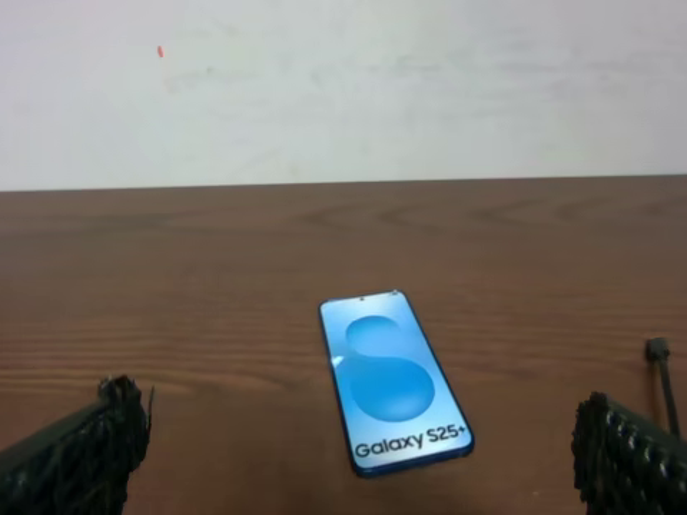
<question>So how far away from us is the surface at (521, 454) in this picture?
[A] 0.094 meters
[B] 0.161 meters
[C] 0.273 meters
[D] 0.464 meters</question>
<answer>[C] 0.273 meters</answer>
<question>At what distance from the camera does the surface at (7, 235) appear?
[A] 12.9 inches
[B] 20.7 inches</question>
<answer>[B] 20.7 inches</answer>
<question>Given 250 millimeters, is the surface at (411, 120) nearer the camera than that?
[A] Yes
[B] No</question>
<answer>[B] No</answer>
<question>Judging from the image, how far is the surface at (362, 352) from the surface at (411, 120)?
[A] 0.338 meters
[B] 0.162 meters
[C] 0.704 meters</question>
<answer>[A] 0.338 meters</answer>
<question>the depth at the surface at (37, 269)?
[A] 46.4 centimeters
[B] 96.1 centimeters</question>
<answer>[A] 46.4 centimeters</answer>
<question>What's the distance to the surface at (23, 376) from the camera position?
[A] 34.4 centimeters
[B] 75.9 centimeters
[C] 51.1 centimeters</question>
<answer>[A] 34.4 centimeters</answer>
